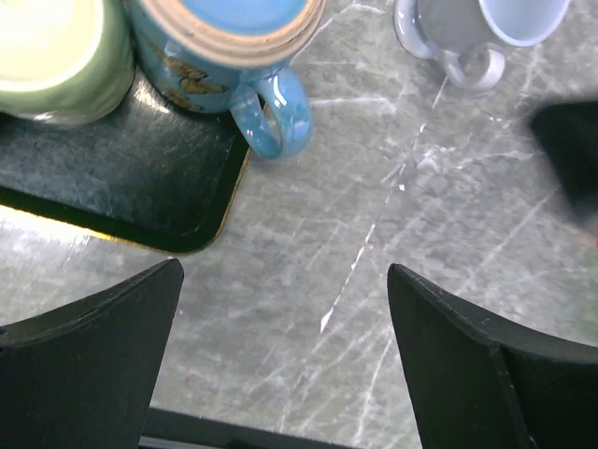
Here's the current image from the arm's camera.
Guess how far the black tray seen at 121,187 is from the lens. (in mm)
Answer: Around 248 mm.
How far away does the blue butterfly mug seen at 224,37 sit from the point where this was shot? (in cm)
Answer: 14 cm or so.
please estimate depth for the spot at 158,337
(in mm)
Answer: I'd estimate 126 mm.
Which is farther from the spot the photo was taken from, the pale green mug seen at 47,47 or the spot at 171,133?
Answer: That's the spot at 171,133.
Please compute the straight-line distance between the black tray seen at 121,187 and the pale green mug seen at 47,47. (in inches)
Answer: About 4 in, straight-line.
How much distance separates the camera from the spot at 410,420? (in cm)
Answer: The depth is 40 cm.
